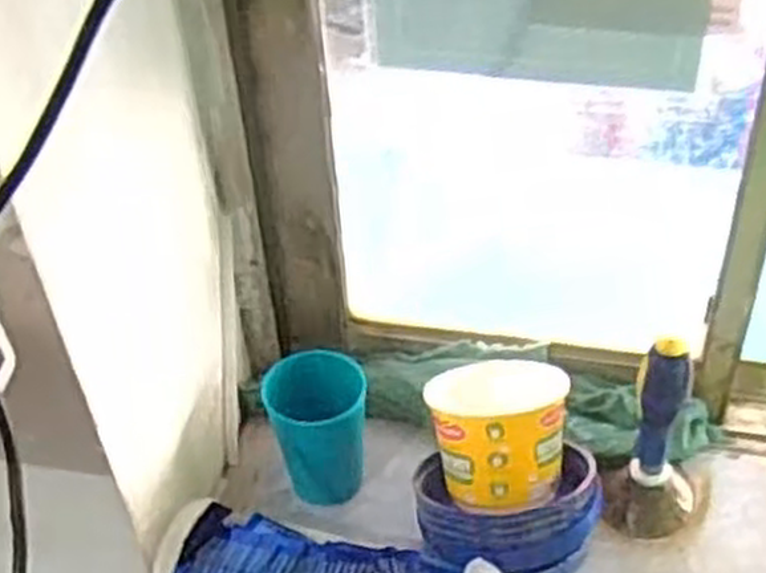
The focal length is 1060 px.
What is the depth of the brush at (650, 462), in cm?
71.8
